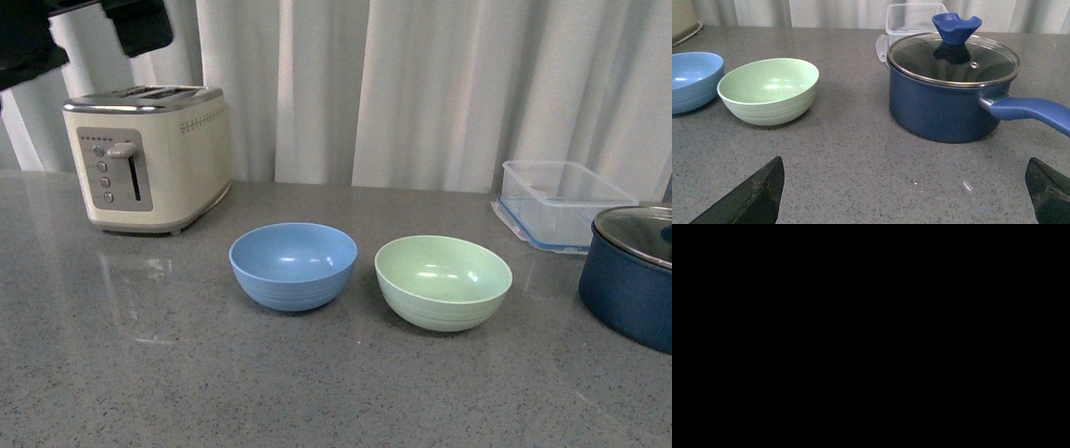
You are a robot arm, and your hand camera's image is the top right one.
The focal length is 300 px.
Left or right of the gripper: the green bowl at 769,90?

Left

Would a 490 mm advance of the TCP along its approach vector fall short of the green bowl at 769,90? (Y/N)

N

